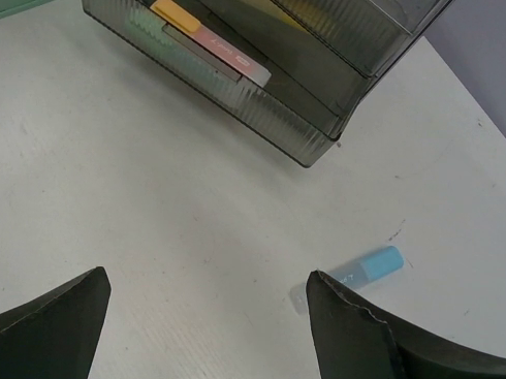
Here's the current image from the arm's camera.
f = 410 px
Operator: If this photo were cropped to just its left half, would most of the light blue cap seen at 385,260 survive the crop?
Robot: no
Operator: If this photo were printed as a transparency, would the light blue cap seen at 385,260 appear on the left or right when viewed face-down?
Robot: left
